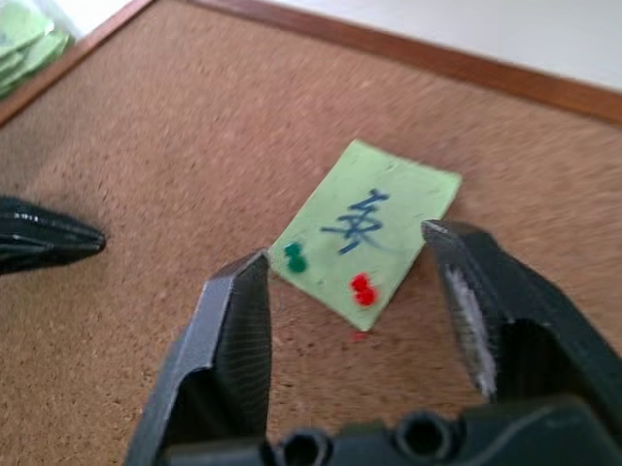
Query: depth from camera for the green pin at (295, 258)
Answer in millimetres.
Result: 155 mm
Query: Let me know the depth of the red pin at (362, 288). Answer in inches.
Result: 5.7 in
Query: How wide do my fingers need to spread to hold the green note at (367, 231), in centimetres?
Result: 5.3 cm
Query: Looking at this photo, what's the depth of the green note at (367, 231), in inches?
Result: 6.2 in
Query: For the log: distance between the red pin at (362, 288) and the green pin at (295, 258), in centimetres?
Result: 3.0 cm
